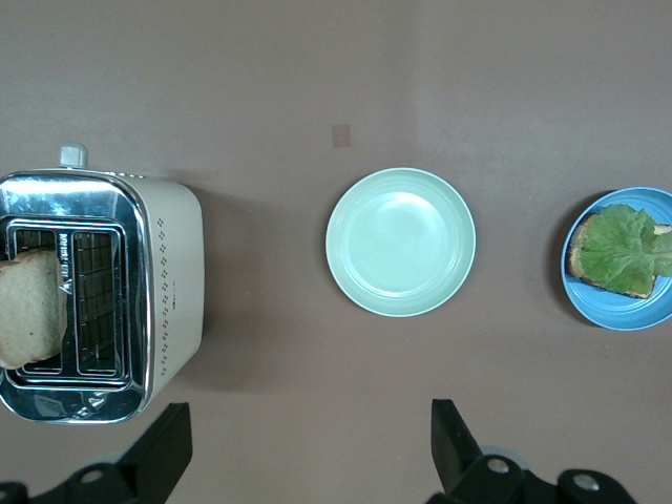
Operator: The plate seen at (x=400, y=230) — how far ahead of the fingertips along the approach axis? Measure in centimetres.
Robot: About 39.6 cm
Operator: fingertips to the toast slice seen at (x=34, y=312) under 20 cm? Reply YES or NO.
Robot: NO
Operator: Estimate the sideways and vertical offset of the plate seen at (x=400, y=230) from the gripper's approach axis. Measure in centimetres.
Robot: Right by 9.3 cm; up by 6.3 cm
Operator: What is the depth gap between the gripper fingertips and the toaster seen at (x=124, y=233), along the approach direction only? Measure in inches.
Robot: About 8.5 in
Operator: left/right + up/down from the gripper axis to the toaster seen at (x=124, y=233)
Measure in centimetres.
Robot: Left by 18.9 cm; up by 6.5 cm
